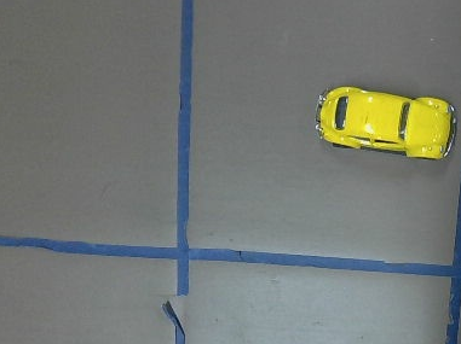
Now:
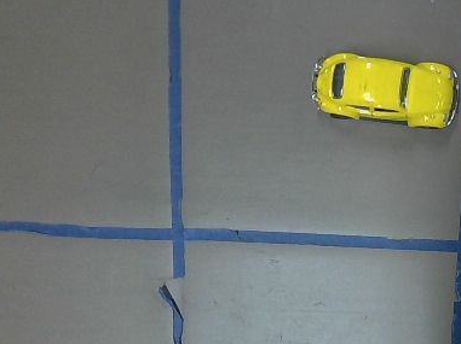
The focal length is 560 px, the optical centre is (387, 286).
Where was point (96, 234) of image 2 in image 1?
[103, 252]
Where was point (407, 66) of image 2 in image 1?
[406, 101]
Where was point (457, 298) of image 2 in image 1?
[451, 321]
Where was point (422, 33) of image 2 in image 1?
[422, 68]
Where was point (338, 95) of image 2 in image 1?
[340, 126]
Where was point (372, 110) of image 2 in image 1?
[372, 141]
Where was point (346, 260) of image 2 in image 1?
[344, 282]
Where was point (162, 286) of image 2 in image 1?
[166, 303]
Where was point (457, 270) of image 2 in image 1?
[451, 294]
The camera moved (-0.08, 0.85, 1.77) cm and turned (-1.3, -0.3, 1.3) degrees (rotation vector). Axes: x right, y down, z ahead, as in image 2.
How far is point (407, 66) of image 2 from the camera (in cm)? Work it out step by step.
Match in image 1: (406, 101)
Lens distortion: small
With the camera's turn undone = (406, 101) rotated by (1.3, 0.3, -1.3) degrees = (405, 86)
Shift in y = 86 − 66 = 20 px
Pixels from centre = 86 − 286 = -200 px
Depth = (focal length × move down − pixels from centre × move ahead) ÷ shift = (560 × 0.85 − (-200) × 1.77) ÷ 20 = (476 − (-354)) ÷ 20 = 830 ÷ 20 = 41.5 cm
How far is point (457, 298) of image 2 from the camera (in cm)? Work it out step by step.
Match in image 1: (451, 321)
Lens distortion: small
With the camera's turn undone = (451, 321) rotated by (1.3, 0.3, -1.3) degrees = (455, 307)
Shift in y = 307 − 298 = 9 px, too small to triangulate
Depth ≈ 46.9 cm
